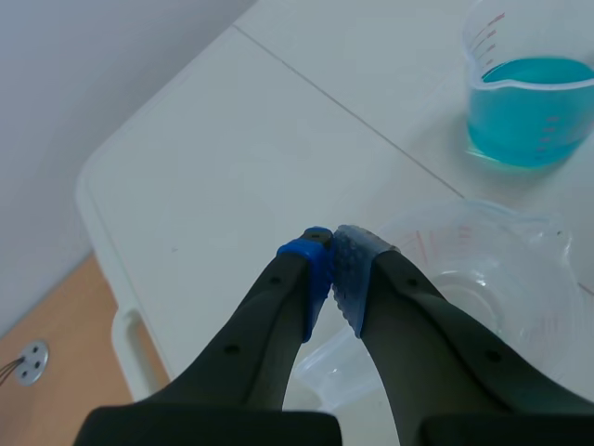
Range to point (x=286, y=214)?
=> 30 cm
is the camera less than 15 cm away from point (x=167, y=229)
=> no
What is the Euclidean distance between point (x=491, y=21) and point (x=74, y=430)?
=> 72 cm
